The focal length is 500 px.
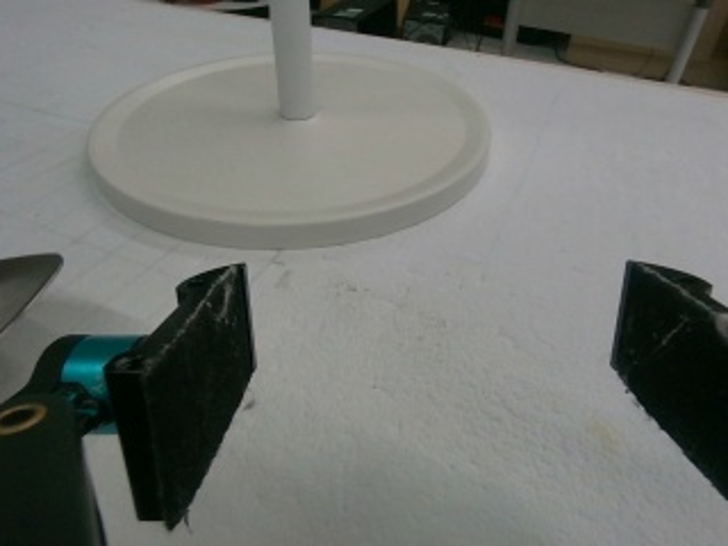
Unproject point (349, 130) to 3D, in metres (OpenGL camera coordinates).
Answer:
(-0.007, 0.072, -0.251)

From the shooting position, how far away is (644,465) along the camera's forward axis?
127 mm

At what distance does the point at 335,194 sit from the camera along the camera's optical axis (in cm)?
20.5

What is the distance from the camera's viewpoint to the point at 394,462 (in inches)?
5.06

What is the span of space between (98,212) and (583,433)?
0.673 feet

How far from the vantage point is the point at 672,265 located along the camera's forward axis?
18.9 centimetres

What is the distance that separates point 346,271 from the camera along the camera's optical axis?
0.186 m

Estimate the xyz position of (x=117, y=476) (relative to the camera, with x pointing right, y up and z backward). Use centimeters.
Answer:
(-6.0, -5.0, -12.2)

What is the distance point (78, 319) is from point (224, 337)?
0.107m

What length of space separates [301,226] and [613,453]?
0.128 m

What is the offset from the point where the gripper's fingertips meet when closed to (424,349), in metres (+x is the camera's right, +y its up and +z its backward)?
(0.006, -0.018, -0.045)

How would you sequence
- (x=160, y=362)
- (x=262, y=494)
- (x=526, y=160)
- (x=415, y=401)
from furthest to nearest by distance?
(x=526, y=160) > (x=415, y=401) > (x=262, y=494) > (x=160, y=362)

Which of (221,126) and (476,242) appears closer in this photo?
(476,242)

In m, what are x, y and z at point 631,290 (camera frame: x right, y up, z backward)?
(0.049, -0.003, -0.089)

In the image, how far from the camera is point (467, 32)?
2.139 metres

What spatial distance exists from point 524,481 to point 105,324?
0.138 meters

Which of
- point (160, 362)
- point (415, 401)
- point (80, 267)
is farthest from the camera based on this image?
point (80, 267)

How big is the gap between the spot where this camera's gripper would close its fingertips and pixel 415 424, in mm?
44

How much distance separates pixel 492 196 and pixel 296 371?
127mm

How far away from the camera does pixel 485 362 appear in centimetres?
15.3

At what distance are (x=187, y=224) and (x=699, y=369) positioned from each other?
17.6 cm

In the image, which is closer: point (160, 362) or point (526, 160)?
point (160, 362)

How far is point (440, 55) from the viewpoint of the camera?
1.248 ft

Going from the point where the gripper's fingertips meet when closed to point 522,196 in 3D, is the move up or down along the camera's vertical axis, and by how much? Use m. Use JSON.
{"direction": "up", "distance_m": 0.042}

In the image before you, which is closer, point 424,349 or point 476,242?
point 424,349

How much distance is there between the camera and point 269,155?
232 mm

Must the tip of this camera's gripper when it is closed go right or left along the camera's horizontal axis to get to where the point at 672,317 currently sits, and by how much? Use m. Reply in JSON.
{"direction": "right", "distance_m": 0.037}
